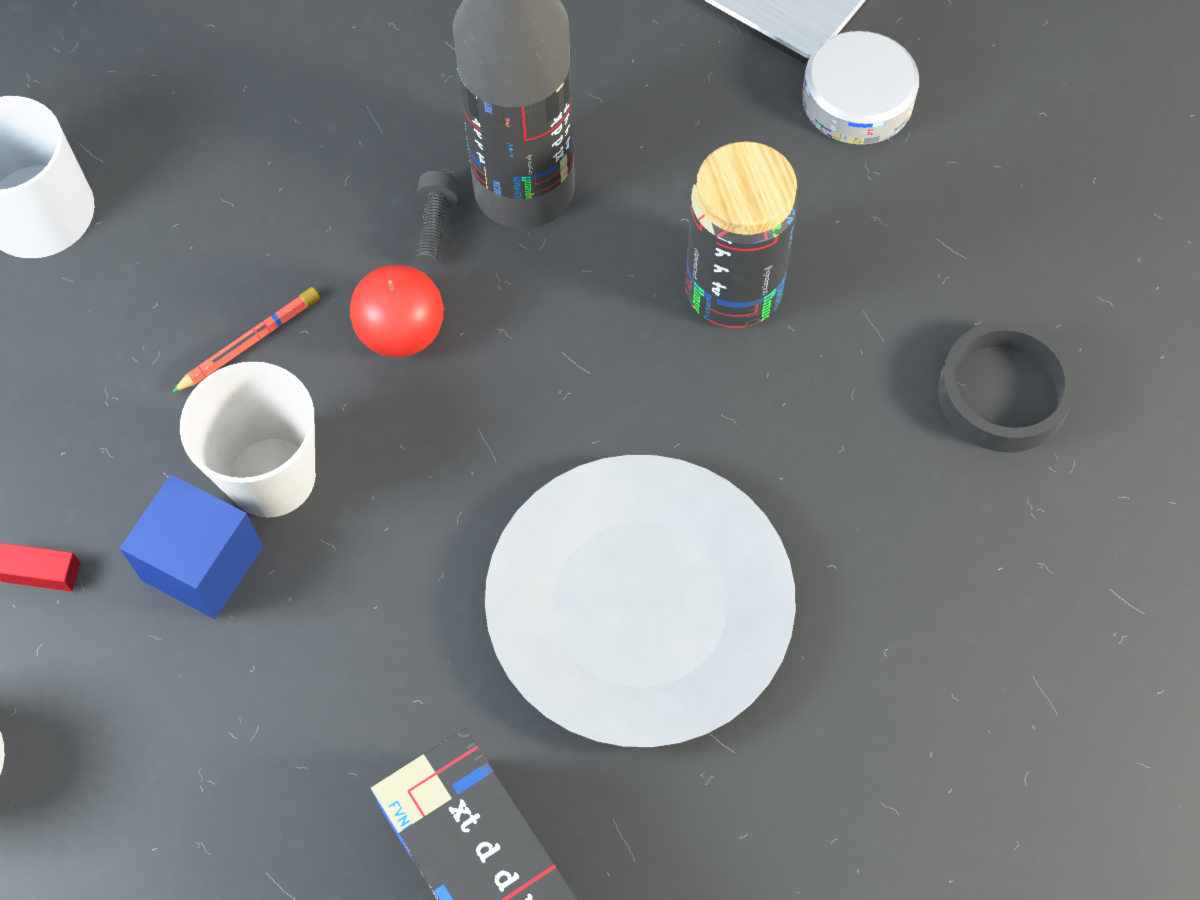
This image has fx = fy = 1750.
1. Checking: how far is the cube seen at x=192, y=546 from the block seen at x=38, y=567, in cm? Return JSON.
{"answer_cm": 11.8}
2. Is pixel x=421, y=758 at less than 200 cm from the camera? Return JSON.
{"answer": true}
3. what is distance of the cube seen at x=192, y=546 to the camera
In cm, please. Return JSON.
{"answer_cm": 112.4}
4. Distance of the block seen at x=38, y=567 from the lens, in cm? Return JSON.
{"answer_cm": 116.1}
5. Compute the depth of the plate seen at x=640, y=600 in camera coordinates. In cm, please. Return JSON.
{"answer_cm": 116.5}
6. does the camera sit more than 80 cm from the pencil seen at x=249, y=338
Return JSON.
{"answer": true}
